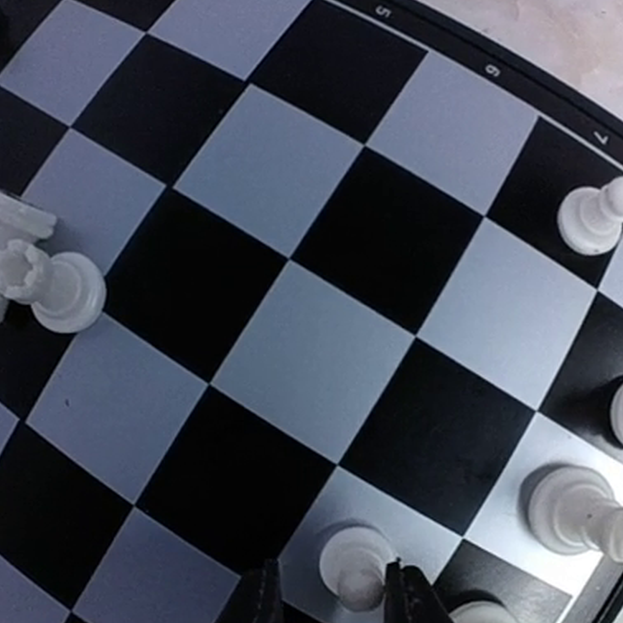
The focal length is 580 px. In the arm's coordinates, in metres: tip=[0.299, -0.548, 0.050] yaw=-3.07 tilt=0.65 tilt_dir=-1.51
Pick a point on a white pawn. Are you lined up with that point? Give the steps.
White pawn: at (356, 552)
Going straight down, the gripper lands at: (331, 569)
Gap right in the picture ≈ 0.005 m
Gap up in the picture ≈ 0.003 m
Picture right, in the arm's axes = (cos(yaw), sin(yaw)) = (cos(-3.07), sin(-3.07)) = (-0.997, -0.072)
Picture up, in the arm's axes = (-sin(yaw), cos(yaw)) = (0.072, -0.997)
Move = gap right · picture right + gap up · picture up = 0.005 · (-0.997, -0.072) + 0.003 · (0.072, -0.997) = (-0.005, -0.003) m
Goal = tip + move = (0.299, -0.548) + (-0.005, -0.003) = (0.294, -0.551) m
Length of the move = √((-0.005)² + (-0.003)²) = 0.006 m
Lined up (within 0.02 m)? 0.006 < 0.02, so yes
